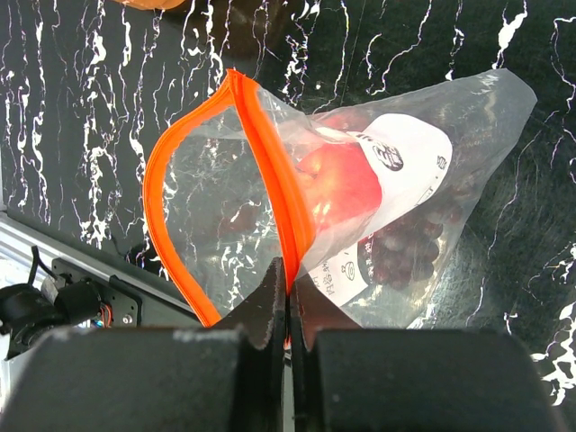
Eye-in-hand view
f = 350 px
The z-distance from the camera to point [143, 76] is 45 cm.
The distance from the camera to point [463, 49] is 30 cm.
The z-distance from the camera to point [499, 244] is 32 cm.
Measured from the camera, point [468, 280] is 34 cm away.
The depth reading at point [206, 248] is 46 cm.
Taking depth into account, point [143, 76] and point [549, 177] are 46 cm apart.
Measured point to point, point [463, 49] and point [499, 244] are 17 cm apart.
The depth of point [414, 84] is 32 cm.
